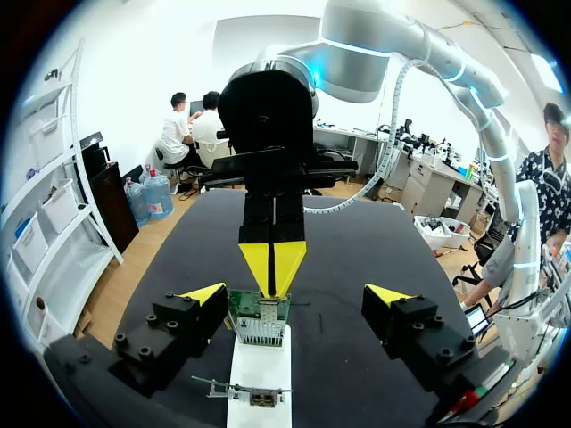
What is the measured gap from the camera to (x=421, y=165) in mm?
1511

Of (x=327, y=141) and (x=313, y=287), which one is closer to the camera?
(x=313, y=287)

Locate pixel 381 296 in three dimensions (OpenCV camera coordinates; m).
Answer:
(0.045, 0.040, 0.083)

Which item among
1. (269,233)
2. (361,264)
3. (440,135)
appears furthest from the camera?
(440,135)

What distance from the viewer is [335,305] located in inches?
11.49

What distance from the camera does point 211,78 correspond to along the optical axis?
6.866 ft

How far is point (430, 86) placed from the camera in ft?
5.888

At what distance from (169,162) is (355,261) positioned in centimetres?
226.6

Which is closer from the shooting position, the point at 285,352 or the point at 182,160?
the point at 285,352

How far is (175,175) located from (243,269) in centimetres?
242.0

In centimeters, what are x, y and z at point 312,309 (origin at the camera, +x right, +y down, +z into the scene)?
(3.0, 15.1, 28.3)

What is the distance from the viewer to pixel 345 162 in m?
0.149

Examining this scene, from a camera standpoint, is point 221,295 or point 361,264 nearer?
point 221,295

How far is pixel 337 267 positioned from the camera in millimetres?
365

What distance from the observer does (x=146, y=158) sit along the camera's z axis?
1732 mm

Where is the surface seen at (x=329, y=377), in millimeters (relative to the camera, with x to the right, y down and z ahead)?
(49, 222, 188)

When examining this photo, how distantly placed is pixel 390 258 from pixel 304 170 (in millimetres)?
353

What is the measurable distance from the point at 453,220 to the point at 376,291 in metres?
2.392

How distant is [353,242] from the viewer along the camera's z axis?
1.408 feet

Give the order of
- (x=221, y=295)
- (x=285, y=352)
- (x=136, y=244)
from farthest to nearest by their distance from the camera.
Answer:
(x=136, y=244) > (x=285, y=352) > (x=221, y=295)

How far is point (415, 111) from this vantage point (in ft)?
6.876

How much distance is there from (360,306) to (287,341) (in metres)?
0.143

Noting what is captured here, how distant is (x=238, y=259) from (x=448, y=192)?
82.51 inches
